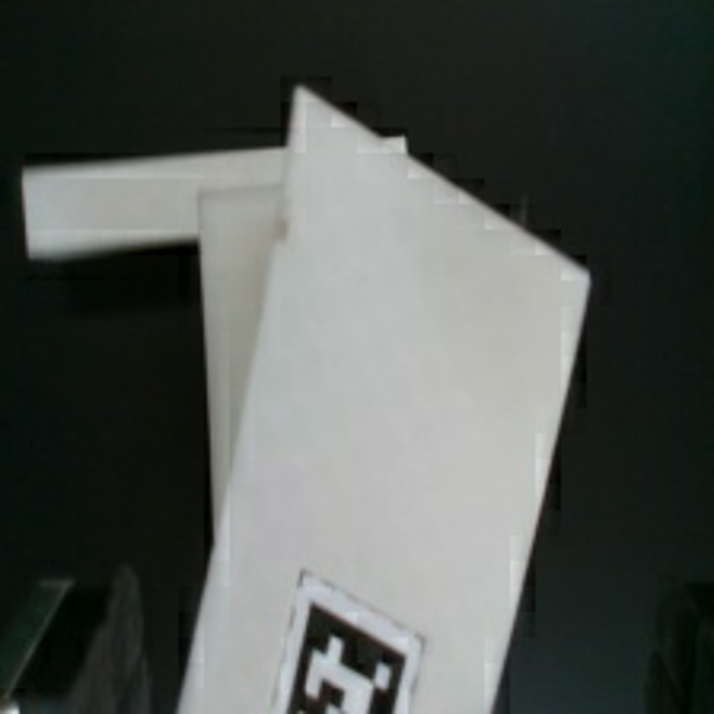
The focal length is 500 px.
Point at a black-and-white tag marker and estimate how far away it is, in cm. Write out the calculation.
Pixel: (342, 655)
Edge pixels: (289, 643), (414, 669)
Apparent size = sqrt((414 - 289)^2 + (669 - 643)^2) = 128 px
True size: about 2.4 cm
Depth = focal length * true size / apparent size = 500 * 2.4 / 128 = 9.4 cm
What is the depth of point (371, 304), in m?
0.090
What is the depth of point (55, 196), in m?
0.217
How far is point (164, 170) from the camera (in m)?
0.222
